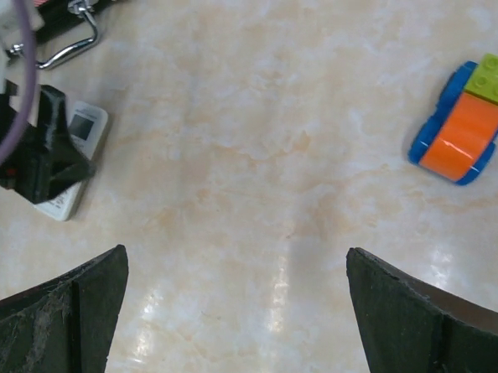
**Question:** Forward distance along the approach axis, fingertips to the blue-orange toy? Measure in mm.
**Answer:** 159 millimetres

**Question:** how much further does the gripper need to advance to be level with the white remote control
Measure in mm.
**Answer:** 246 millimetres

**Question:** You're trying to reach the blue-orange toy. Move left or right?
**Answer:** right

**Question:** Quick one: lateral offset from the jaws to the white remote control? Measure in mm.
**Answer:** left by 166 millimetres

